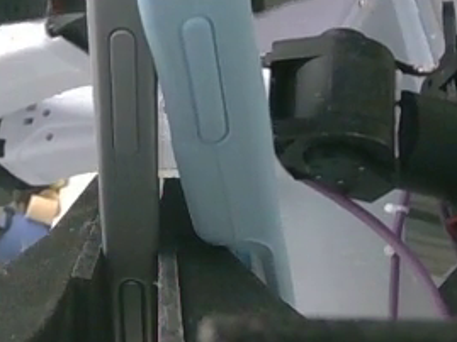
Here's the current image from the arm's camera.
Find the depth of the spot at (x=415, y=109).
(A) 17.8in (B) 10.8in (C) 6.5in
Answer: (A) 17.8in
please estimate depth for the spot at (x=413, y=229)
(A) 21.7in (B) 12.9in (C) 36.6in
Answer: (A) 21.7in
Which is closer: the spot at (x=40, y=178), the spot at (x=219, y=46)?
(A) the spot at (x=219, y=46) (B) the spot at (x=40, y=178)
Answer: (A) the spot at (x=219, y=46)
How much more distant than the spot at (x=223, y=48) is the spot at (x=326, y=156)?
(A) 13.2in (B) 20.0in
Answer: (A) 13.2in
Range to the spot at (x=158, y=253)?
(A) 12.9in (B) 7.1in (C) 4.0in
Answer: (C) 4.0in
